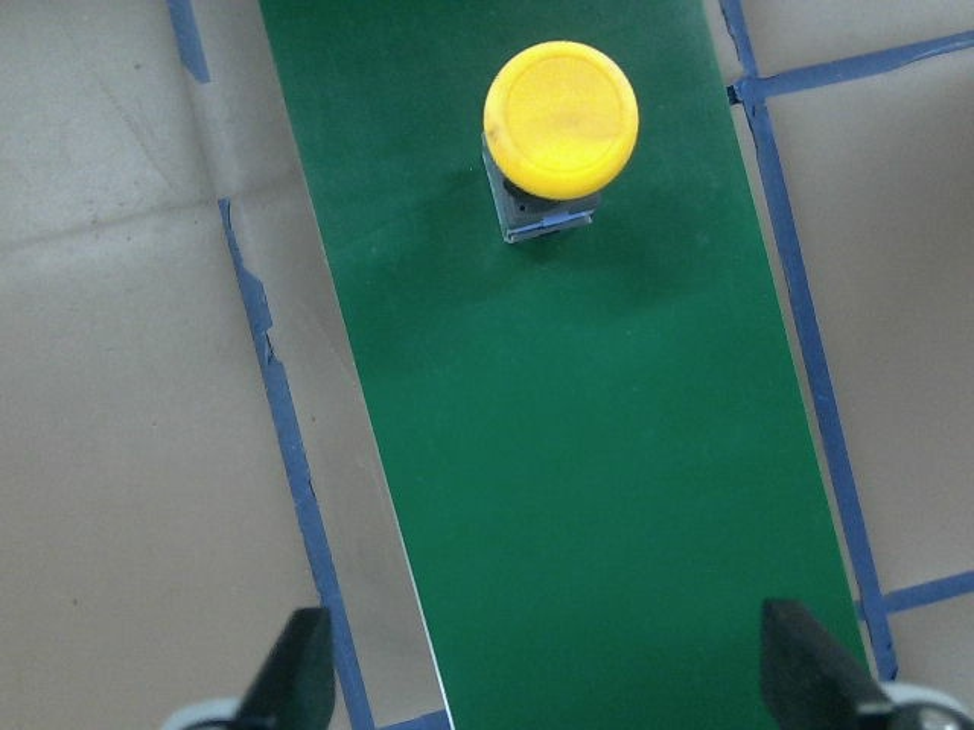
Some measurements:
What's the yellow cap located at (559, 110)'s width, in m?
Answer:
0.041 metres
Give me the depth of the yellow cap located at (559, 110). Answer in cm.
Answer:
19.2 centimetres
